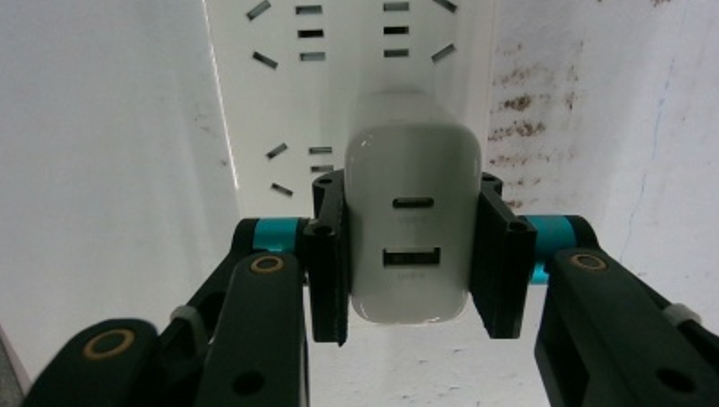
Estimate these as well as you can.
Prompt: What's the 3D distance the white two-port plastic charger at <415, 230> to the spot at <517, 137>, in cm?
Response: That's roughly 9.1 centimetres.

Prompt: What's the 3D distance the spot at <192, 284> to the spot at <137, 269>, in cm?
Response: That's roughly 2.5 centimetres.

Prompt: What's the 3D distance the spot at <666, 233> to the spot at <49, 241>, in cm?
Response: That's roughly 28.1 centimetres.

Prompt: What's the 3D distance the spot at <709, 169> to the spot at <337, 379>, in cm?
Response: That's roughly 20.3 centimetres.

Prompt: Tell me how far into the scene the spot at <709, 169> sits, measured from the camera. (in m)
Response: It's roughly 0.168 metres from the lens.

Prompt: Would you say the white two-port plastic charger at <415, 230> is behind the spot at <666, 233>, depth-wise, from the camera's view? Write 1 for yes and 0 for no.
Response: 0

